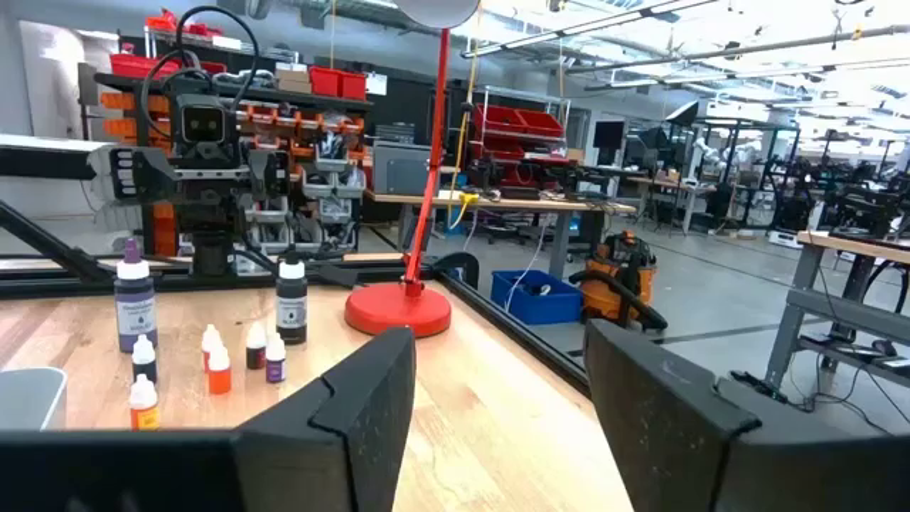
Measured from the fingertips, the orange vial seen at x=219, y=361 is 15.6 inches away.
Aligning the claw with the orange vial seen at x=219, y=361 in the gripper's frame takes 9.1 inches to the left and 7.1 inches down.
